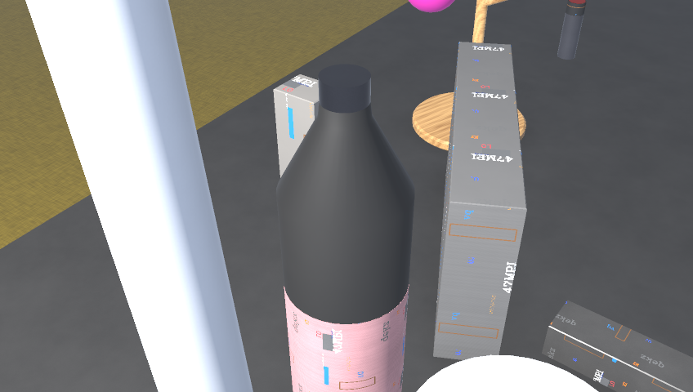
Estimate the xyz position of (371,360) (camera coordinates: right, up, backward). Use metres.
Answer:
(0.017, -0.114, -0.460)

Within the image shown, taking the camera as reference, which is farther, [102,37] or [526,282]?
[526,282]

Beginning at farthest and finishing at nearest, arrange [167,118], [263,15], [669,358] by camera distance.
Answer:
[263,15] → [669,358] → [167,118]

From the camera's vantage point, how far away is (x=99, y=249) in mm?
732

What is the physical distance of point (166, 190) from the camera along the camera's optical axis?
25.6 cm

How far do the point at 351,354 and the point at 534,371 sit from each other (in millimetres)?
208

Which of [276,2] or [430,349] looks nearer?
[430,349]

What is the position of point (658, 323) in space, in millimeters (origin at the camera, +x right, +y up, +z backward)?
(299, -123, -639)

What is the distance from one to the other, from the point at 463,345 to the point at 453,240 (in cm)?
12.0

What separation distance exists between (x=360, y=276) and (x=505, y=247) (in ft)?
0.524

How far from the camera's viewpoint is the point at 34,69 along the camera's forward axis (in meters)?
2.514

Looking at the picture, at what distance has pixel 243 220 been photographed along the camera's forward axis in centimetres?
77.3

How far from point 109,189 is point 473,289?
366 mm

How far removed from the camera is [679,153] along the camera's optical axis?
0.880 meters

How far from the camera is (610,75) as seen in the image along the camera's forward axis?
3.502ft

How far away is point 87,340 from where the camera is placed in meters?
0.626

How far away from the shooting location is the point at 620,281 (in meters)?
0.687
